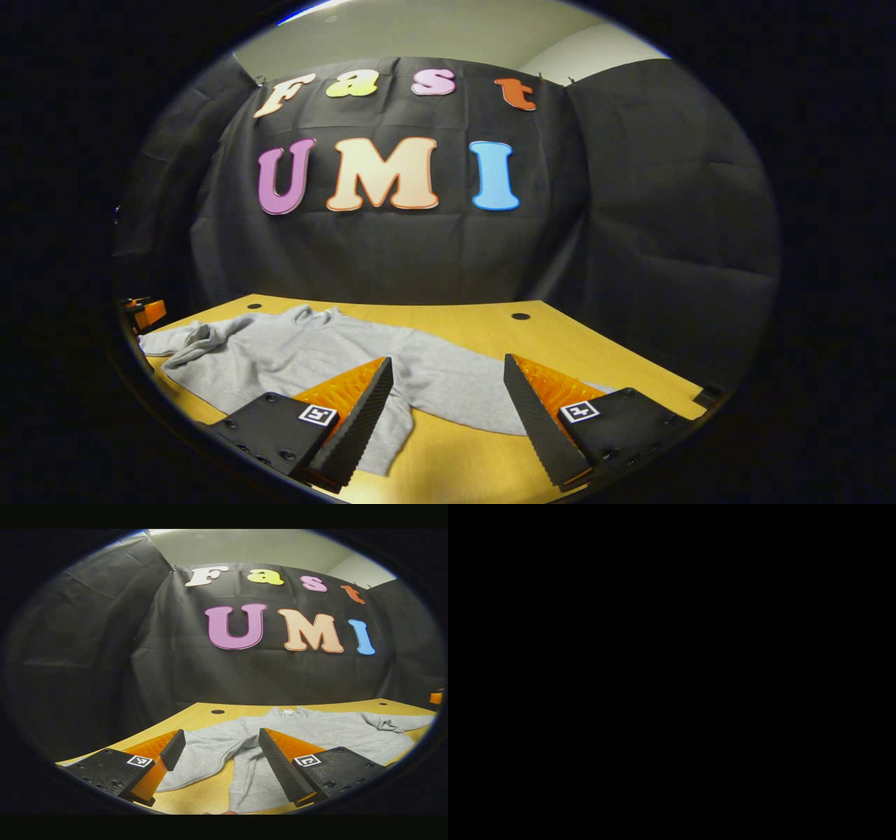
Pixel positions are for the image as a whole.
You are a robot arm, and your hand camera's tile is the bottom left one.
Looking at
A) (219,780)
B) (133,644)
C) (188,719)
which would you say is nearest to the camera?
(219,780)

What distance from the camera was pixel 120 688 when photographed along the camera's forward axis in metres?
0.63

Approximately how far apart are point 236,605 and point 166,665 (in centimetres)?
50.2

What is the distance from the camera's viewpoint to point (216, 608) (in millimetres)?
707

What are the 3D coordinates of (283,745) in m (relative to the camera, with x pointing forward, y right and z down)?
(0.098, 0.047, 0.066)

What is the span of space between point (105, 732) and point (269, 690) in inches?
32.80

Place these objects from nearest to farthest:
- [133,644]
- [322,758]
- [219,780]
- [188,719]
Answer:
[322,758], [219,780], [188,719], [133,644]

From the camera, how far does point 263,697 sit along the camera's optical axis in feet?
2.19

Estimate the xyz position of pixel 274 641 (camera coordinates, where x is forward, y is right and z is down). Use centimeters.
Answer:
(66.3, 24.1, -16.8)

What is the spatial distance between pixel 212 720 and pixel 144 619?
2.400 feet

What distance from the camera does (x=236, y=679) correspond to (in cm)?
68.9

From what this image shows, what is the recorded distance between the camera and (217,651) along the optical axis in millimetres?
705

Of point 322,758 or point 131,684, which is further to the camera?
point 131,684

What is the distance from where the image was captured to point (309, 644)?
2.094 feet

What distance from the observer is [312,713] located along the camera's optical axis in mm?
428

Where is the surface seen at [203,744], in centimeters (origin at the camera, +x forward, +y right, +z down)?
(29.2, -4.4, 18.2)

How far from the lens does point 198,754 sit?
251 mm

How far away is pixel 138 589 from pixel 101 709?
72.4cm

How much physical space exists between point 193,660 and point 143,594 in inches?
21.34

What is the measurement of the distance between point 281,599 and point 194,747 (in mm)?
825

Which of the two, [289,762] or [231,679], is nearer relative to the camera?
[289,762]

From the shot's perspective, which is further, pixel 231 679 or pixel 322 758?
pixel 231 679

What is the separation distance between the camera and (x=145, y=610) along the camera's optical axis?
70.8 centimetres
